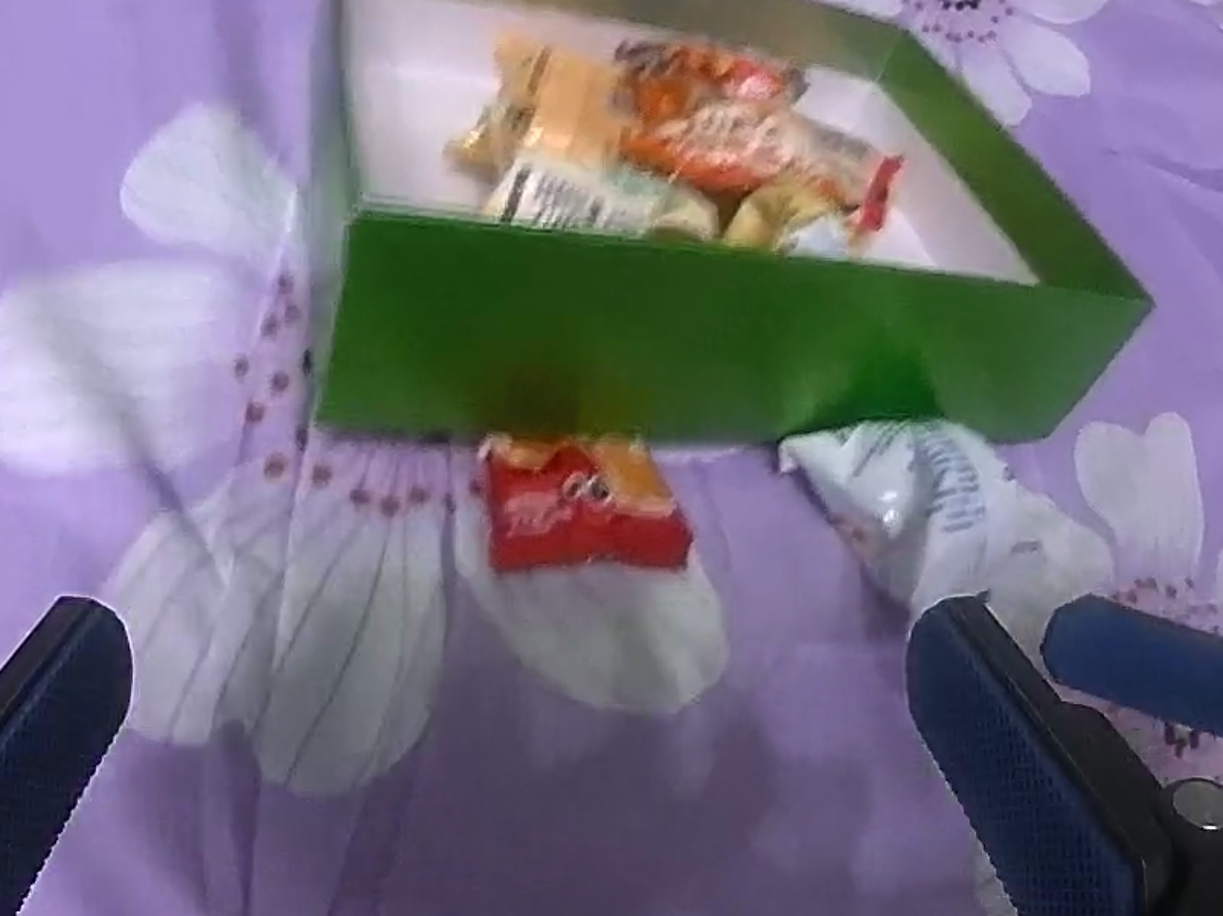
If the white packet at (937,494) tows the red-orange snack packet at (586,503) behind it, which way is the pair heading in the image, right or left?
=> right
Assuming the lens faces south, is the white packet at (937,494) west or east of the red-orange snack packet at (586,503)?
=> west
